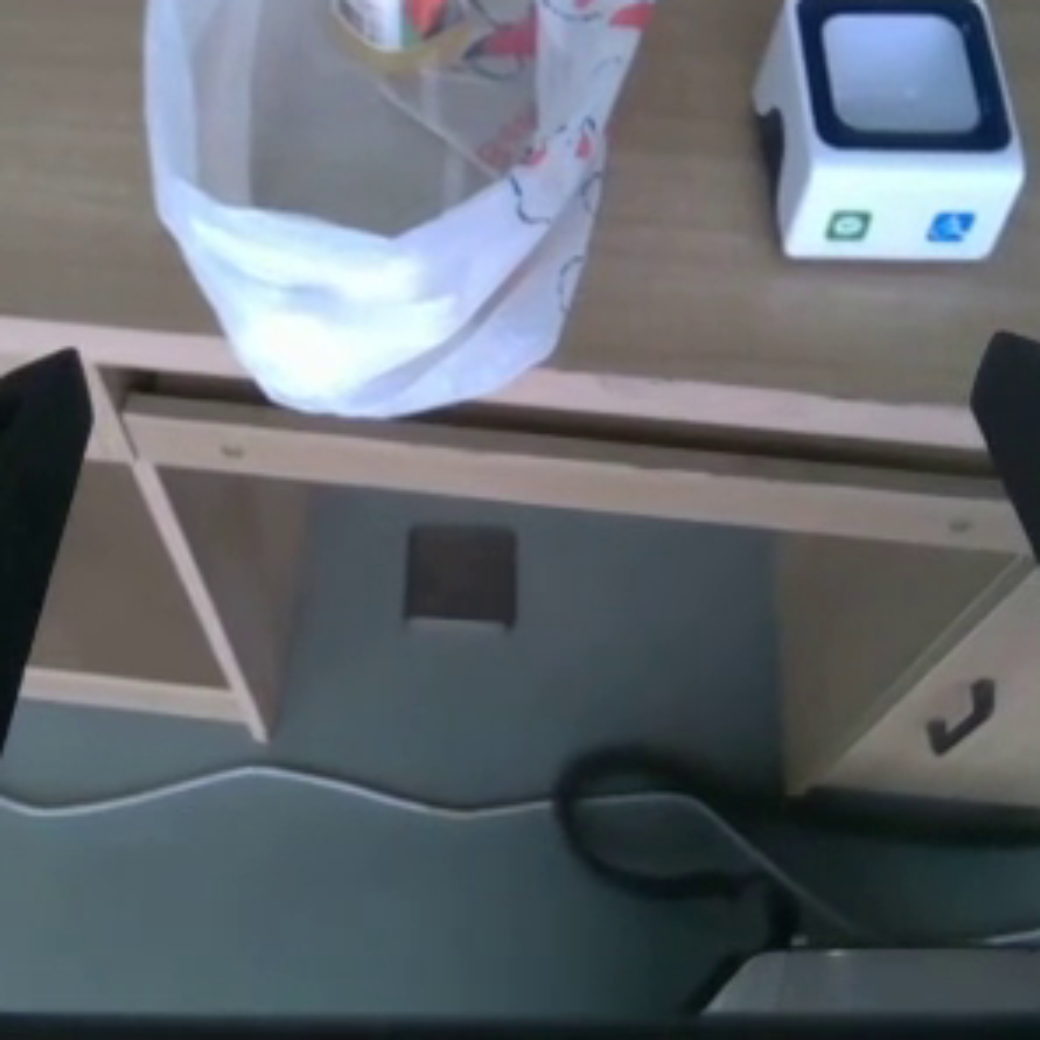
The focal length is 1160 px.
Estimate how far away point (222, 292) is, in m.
0.43
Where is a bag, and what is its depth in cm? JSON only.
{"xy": [376, 201], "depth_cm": 53.3}
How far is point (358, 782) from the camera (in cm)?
110.7
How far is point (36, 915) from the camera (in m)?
1.04
